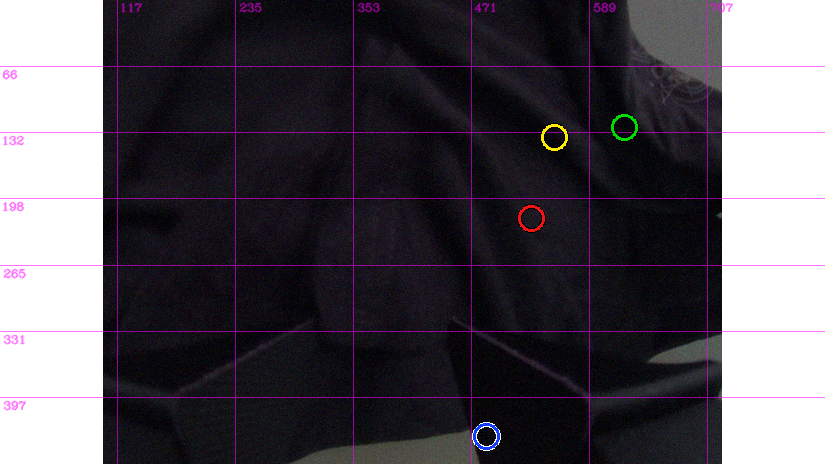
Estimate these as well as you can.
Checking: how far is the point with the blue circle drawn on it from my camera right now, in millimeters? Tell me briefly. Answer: It's roughly 78 mm from the lens.
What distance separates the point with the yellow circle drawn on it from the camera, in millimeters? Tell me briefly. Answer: Estimated at 175 mm.
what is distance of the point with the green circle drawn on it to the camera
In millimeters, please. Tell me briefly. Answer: Estimated at 191 mm.
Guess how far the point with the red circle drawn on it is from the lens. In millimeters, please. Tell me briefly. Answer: I'd estimate 177 mm.
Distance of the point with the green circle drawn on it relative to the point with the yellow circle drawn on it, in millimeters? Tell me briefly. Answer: The distance is about 62 mm.
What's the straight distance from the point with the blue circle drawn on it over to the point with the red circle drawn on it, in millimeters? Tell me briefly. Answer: Roughly 121 mm.
